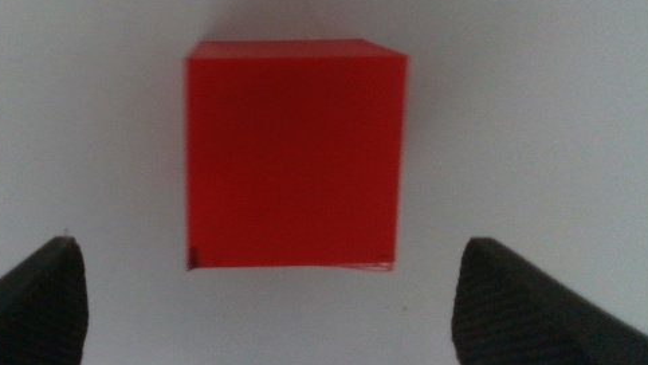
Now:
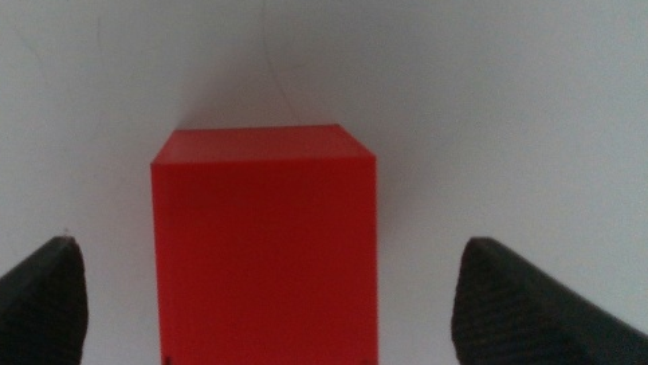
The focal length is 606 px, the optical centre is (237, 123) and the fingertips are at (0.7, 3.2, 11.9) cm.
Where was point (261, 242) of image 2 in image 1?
[289, 135]
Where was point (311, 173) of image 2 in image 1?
[342, 72]
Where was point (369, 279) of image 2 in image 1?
[392, 174]
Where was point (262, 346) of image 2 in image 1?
[285, 237]
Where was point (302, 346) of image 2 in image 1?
[324, 237]
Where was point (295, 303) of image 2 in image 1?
[319, 196]
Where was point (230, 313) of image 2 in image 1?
[255, 204]
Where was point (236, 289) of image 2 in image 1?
[263, 181]
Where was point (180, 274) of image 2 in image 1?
[209, 166]
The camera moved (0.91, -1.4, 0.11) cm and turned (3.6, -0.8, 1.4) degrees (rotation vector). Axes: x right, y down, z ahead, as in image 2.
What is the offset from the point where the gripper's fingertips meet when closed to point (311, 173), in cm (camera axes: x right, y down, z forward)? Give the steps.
Same point in image 1: (342, 72)
Lens distortion: small
Corrected for the turn = (342, 72) rotated by (-3.6, 0.8, -1.4) degrees = (350, 107)
Parallax in y = 107 − 173 = -66 px
Pixels from centre = 107 − 123 = -16 px
Depth = (focal length × move down − pixels from centre × move ahead) / parallax = (606 × (-1.4) − (-16) × 0.11) / (-66) = (-848.4 − (-1.76)) / (-66) = -846.64 / (-66) = 12.8 cm
Right of the camera = (x − centre x) × depth / focal length = (311 − 237) × 12.8 / 606 = 1.6 cm
Down from the camera = (y − centre y) × depth / focal length = (173 − 123) × 12.8 / 606 = 1.1 cm
From the fingertips = (right, down, depth) − fingertips = (1.6, 1.1, 12.8) − (0.7, 3.2, 11.9) = (0.9, -2.1, 0.9) cm
Between the fingers? no
